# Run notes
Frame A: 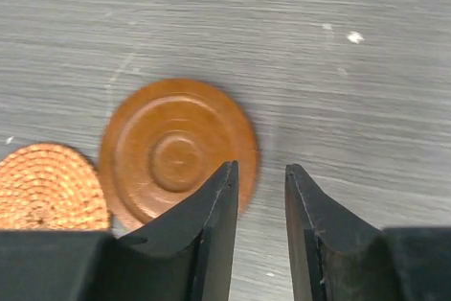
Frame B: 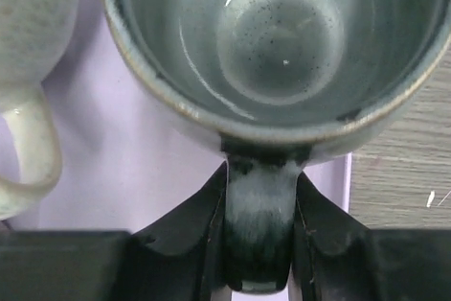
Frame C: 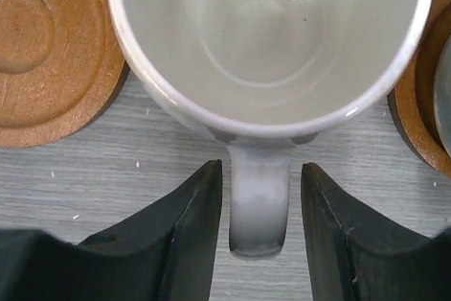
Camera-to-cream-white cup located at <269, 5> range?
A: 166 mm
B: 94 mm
A: 166 mm

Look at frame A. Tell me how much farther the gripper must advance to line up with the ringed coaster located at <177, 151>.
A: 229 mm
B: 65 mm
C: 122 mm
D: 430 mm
B: 65 mm

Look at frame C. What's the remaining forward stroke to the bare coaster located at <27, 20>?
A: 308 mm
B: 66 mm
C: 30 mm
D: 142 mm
B: 66 mm

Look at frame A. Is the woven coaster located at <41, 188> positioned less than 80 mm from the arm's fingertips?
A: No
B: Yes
A: No

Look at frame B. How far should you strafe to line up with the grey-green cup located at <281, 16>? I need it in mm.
8 mm to the right

